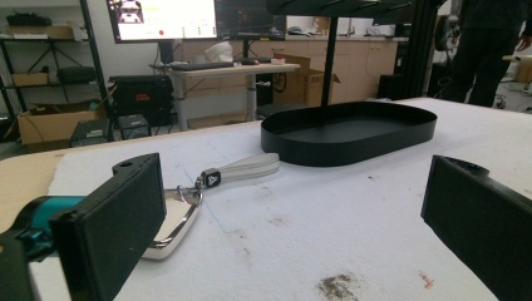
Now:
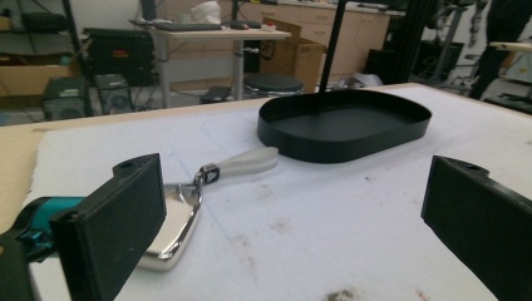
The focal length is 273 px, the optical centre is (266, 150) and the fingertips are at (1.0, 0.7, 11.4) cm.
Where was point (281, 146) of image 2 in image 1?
[283, 152]
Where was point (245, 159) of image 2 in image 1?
[245, 164]
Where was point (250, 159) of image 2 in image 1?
[250, 164]
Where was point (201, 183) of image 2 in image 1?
[202, 186]
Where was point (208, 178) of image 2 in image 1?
[209, 182]
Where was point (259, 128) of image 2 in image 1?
[262, 140]
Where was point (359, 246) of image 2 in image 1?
[359, 235]
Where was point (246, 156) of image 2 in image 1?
[247, 161]
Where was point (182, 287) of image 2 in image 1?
[177, 275]
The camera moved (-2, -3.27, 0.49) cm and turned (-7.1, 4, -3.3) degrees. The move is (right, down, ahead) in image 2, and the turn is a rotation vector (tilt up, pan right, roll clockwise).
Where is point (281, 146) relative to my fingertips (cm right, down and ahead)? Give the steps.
In image 1: (283, 152)
Lens distortion: small
With the camera's turn undone = (283, 152) rotated by (7.1, -4, 3.3) degrees = (265, 118)
Parallax in y = 118 - 146 = -28 px
Pixels from centre = 118 - 150 = -32 px
Depth = (focal length × move down - pixels from centre × move ahead) / parallax = (273 × (-3.27) - (-32) × 0.49) / (-28) = (-892.71 - (-15.68)) / (-28) = -877.03 / (-28) = 31.3 cm
Right of the camera = (x - centre x) × depth / focal length = (281 - 266) × 31.3 / 273 = 1.7 cm
Down from the camera = (y - centre y) × depth / focal length = (146 - 150) × 31.3 / 273 = -0.5 cm
From the fingertips = (right, down, depth) - fingertips = (1.7, -0.5, 31.3) - (1.0, 0.7, 11.4) = (0.7, -1.2, 19.9) cm
Between the fingers? no
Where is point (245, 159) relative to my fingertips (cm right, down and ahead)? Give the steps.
In image 1: (245, 164)
Lens distortion: small
With the camera's turn undone = (245, 164) rotated by (7.1, -4, 3.3) degrees = (226, 128)
Parallax in y = 128 - 159 = -31 px
Pixels from centre = 128 - 150 = -22 px
Depth = (focal length × move down - pixels from centre × move ahead) / parallax = (273 × (-3.27) - (-22) × 0.49) / (-31) = (-892.71 - (-10.78)) / (-31) = -881.93 / (-31) = 28.4 cm
Right of the camera = (x - centre x) × depth / focal length = (245 - 266) × 28.4 / 273 = -2.2 cm
Down from the camera = (y - centre y) × depth / focal length = (159 - 150) × 28.4 / 273 = 0.9 cm
From the fingertips = (right, down, depth) - fingertips = (-2.2, 0.9, 28.4) - (1.0, 0.7, 11.4) = (-3.2, 0.2, 17.0) cm
Between the fingers? no
